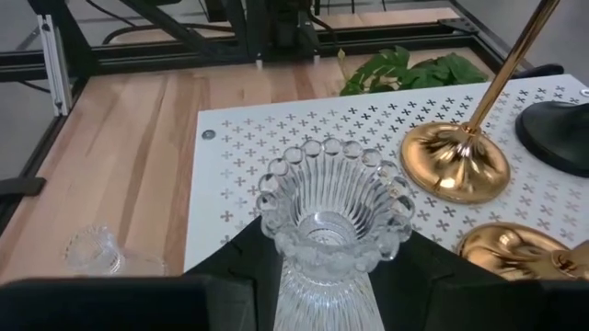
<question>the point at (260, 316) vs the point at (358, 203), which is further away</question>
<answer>the point at (358, 203)</answer>
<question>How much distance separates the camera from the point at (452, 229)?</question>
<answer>162 mm</answer>
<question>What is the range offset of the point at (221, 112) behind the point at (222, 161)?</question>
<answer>30 mm</answer>
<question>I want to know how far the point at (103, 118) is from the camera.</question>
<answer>449 mm</answer>
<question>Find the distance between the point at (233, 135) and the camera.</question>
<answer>208 mm</answer>
